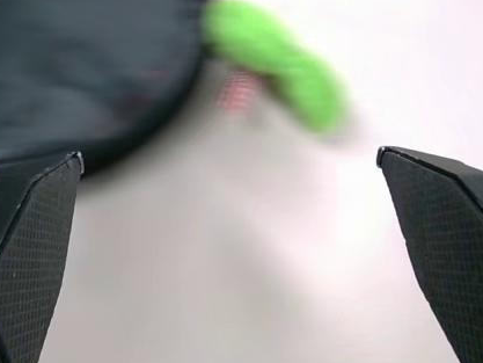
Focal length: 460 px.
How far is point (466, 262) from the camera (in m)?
0.072
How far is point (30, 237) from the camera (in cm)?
7.3
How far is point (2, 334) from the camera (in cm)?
6.3
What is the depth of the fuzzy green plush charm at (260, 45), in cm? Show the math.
Actual size ≈ 8.7 cm
Edge pixels: (209, 4), (342, 113)
Apparent size = √((342 − 209)² + (113 − 4)²) = 172 px
Distance = focal length × actual size / apparent size = 460 × 8.7 / 172 = 23.3 cm
